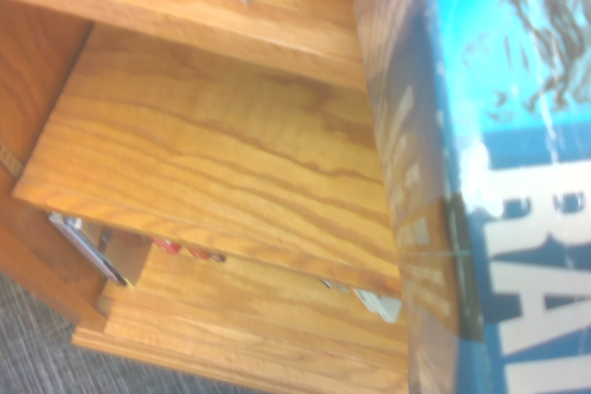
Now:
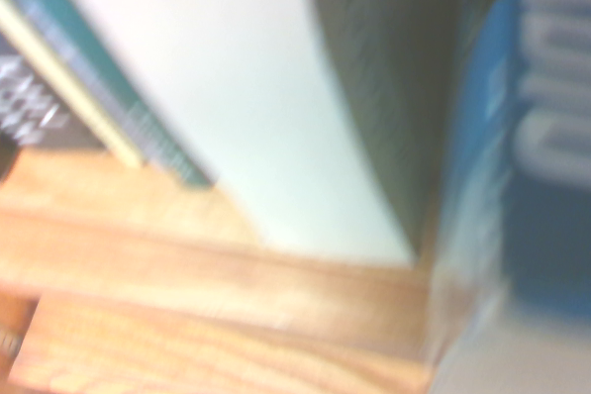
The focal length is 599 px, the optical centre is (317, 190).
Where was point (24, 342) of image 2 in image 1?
[26, 169]
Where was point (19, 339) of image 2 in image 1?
[22, 166]
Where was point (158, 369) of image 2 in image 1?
[136, 198]
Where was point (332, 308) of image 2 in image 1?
[226, 17]
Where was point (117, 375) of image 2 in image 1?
[102, 200]
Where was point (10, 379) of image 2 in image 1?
[14, 198]
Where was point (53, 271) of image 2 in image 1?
out of view
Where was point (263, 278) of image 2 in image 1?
out of view
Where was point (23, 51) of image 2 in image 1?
out of view
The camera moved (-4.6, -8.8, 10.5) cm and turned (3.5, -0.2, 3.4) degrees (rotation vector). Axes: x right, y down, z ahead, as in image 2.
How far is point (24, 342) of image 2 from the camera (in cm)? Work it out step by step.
Same point in image 1: (26, 169)
Lens distortion: small
With the camera's turn undone = (26, 169) rotated by (-3.5, 0.2, -3.4) degrees = (29, 223)
Disparity in y = 223 - 342 = -119 px
Pixels from centre = 223 - 190 = 33 px
Depth = (focal length × move down - pixels from centre × move ahead) / disparity = (599 × (-8.8) - 33 × 10.5) / (-119) = (-5271.2 - 346.5) / (-119) = -5617.7 / (-119) = 47.2 cm
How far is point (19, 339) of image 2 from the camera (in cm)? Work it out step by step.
Same point in image 1: (22, 166)
Lens distortion: small
With the camera's turn undone = (22, 166) rotated by (-3.5, 0.2, -3.4) degrees = (25, 220)
Disparity in y = 220 - 339 = -119 px
Pixels from centre = 220 - 190 = 30 px
Depth = (focal length × move down - pixels from centre × move ahead) / disparity = (599 × (-8.8) - 30 × 10.5) / (-119) = (-5271.2 - 315) / (-119) = -5586.2 / (-119) = 46.9 cm
